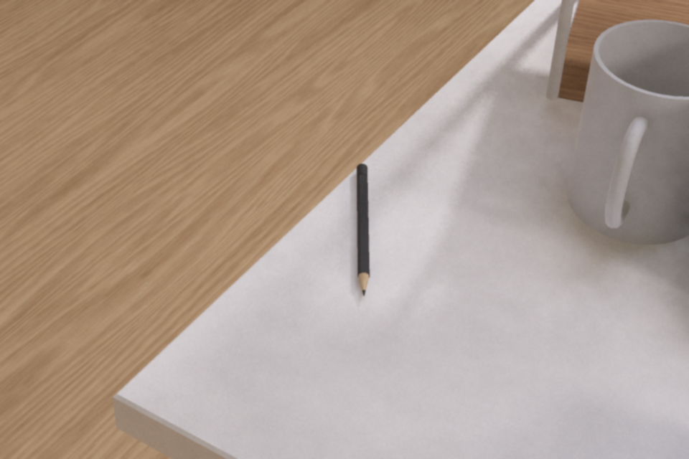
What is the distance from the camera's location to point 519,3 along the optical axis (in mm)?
2608

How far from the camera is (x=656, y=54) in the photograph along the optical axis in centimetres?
83.5

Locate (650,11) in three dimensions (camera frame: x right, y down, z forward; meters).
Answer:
(0.250, -0.178, 1.037)

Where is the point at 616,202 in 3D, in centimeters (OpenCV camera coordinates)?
(16.4, -1.6, 76.6)

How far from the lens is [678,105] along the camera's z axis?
755mm

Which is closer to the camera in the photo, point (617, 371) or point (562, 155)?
point (617, 371)

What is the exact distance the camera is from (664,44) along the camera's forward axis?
32.64 inches

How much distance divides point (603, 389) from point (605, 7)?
0.422 m

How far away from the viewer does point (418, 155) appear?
2.922 feet

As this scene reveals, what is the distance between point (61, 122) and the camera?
223.0 cm

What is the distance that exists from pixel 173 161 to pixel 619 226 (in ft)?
4.656

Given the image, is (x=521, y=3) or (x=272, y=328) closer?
(x=272, y=328)

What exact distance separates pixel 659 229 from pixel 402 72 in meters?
1.608

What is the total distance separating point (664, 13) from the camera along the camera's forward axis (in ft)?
3.395

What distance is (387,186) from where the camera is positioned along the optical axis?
86.2 centimetres

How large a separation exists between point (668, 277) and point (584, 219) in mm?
70

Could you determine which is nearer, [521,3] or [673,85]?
[673,85]
